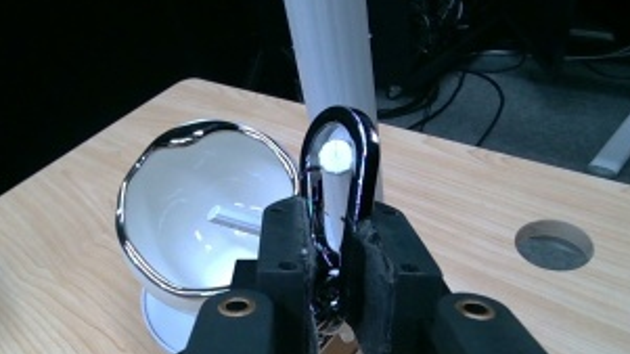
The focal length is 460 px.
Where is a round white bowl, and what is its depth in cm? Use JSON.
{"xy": [195, 212], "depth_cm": 34.8}
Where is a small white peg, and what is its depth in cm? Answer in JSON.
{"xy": [333, 158], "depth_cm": 10.6}
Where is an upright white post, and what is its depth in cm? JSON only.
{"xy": [325, 34], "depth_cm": 11.7}
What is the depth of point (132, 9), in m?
1.18
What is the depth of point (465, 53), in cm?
169.5
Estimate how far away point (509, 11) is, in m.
1.61
